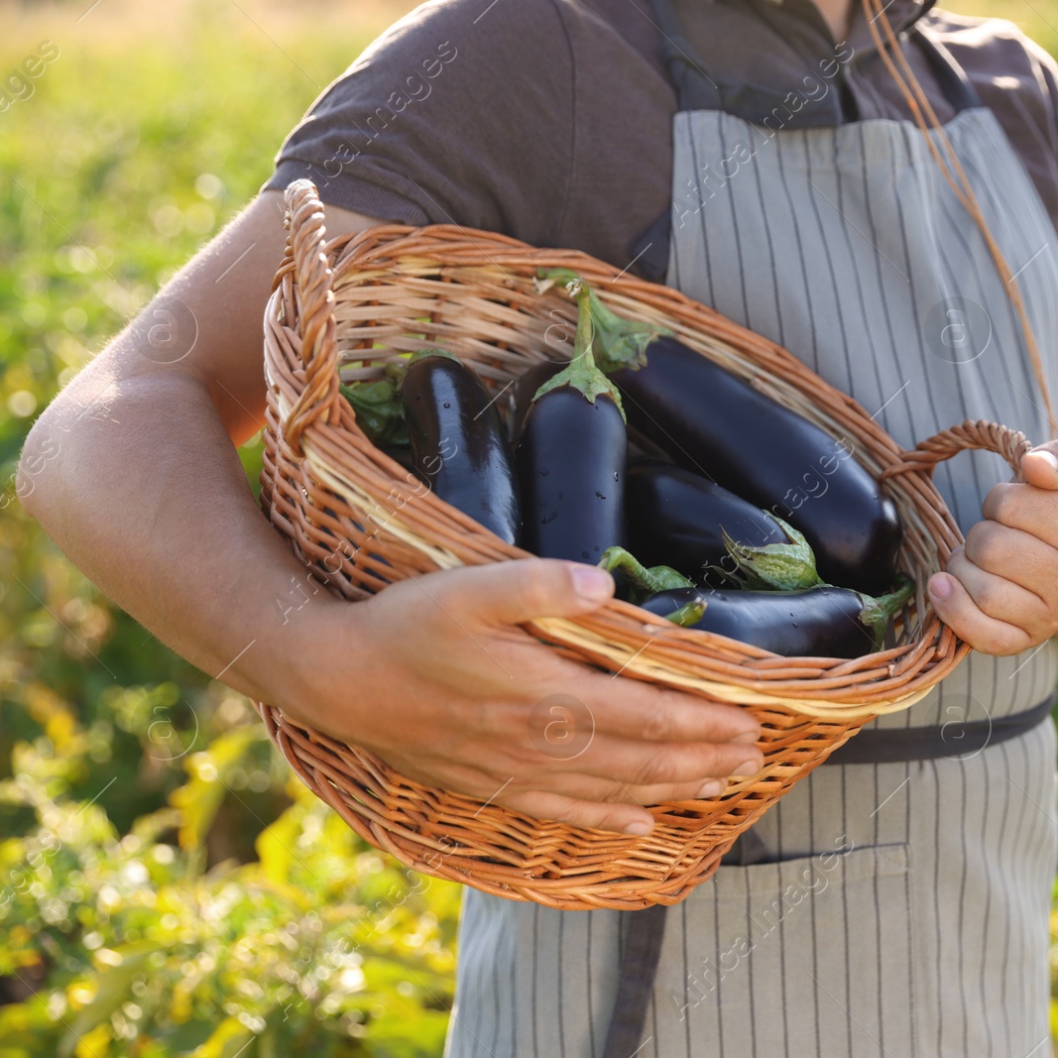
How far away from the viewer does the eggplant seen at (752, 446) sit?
77.4 centimeters
